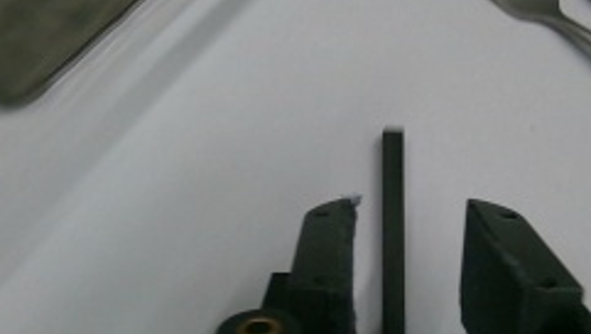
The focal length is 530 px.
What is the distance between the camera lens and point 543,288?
69mm

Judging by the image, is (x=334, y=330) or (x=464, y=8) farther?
(x=464, y=8)

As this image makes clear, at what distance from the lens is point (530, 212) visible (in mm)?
144

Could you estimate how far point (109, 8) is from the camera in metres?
0.182

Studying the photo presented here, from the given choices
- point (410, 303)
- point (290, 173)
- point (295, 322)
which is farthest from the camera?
point (290, 173)

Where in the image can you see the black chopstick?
(391, 295)

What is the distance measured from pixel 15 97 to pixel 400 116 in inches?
4.47

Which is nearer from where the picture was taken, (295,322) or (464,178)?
(295,322)

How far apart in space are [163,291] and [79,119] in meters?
0.063

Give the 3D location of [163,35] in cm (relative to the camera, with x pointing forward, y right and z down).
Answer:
(18.8, -4.3, -4.3)

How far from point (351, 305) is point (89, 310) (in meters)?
0.082

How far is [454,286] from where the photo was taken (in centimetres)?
13.3

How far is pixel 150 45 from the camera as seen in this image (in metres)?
0.186

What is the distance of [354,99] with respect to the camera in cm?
17.0

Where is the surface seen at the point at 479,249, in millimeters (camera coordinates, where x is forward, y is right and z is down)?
(88, 32, 14)

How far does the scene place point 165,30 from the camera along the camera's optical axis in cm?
18.9

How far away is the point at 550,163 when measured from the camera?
0.153 m

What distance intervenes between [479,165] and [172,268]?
91 mm
